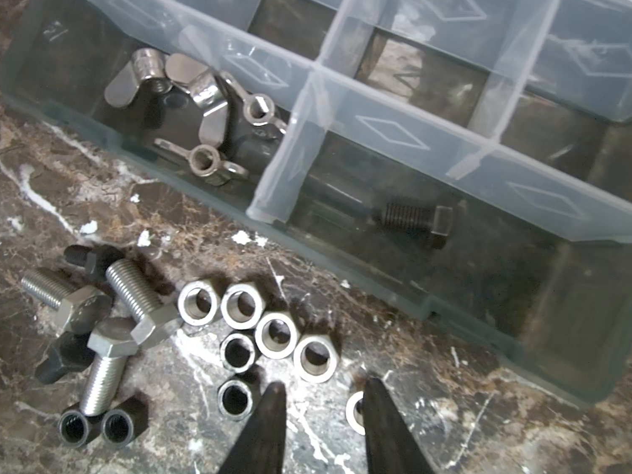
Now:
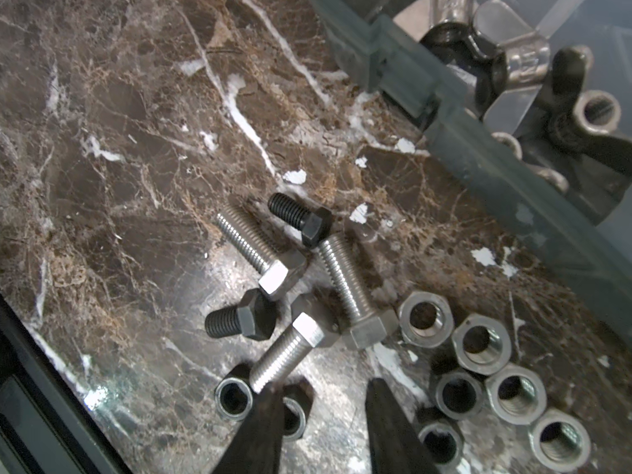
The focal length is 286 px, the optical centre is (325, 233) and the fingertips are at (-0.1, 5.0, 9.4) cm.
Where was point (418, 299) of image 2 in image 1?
[190, 290]
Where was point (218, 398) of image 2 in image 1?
[62, 434]
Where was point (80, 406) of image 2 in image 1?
out of view
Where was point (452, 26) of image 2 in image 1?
[155, 79]
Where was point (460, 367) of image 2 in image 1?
[233, 329]
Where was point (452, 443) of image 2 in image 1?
[243, 394]
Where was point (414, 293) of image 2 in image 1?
[187, 286]
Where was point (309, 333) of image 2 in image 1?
[103, 348]
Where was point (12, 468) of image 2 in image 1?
out of view
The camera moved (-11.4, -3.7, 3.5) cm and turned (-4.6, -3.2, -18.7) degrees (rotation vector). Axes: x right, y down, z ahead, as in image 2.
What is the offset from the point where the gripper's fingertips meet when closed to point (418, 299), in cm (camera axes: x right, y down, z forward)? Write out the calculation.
Same point in image 1: (190, 290)
Lens distortion: small
With the camera's turn undone = (190, 290) rotated by (4.6, 3.2, 18.7) degrees = (203, 224)
Shift in x = 203 - 418 = -215 px
Pixels from centre = 203 - 325 = -122 px
Depth = (focal length * move right - pixels from centre * move ahead) / shift = (286 * (-11.4) - (-122) * 3.5) / (-215) = (-3260.4 - (-427)) / (-215) = -2833.4 / (-215) = 13.2 cm
Right of the camera = (x - centre x) * depth / focal length = (418 - 325) * 13.2 / 286 = 4.3 cm
Down from the camera = (y - centre y) * depth / focal length = (299 - 233) * 13.2 / 286 = 3.0 cm
From the fingertips = (right, down, depth) - fingertips = (4.3, 3.0, 13.2) - (-0.1, 5.0, 9.4) = (4.4, -2.0, 3.8) cm
If I closed now, would that point be between the fingertips? no
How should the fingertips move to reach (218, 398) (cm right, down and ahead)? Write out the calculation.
Same point in image 1: (62, 434)
Lens distortion: small
With the camera's turn undone = (62, 434) rotated by (4.6, 3.2, 18.7) degrees = (57, 311)
Shift in x = 57 - 218 = -161 px
Pixels from centre = 57 - 325 = -268 px
Depth = (focal length * move right - pixels from centre * move ahead) / shift = (286 * (-11.4) - (-268) * 3.5) / (-161) = (-3260.4 - (-938)) / (-161) = -2322.4 / (-161) = 14.4 cm
Right of the camera ≈ -5.4 cm
Down from the camera ≈ 7.9 cm
From the fingertips = (right, down, depth) - fingertips = (-5.4, 7.9, 14.4) - (-0.1, 5.0, 9.4) = (-5.3, 2.9, 5.0) cm
If I closed now, would that point be between the fingertips? no
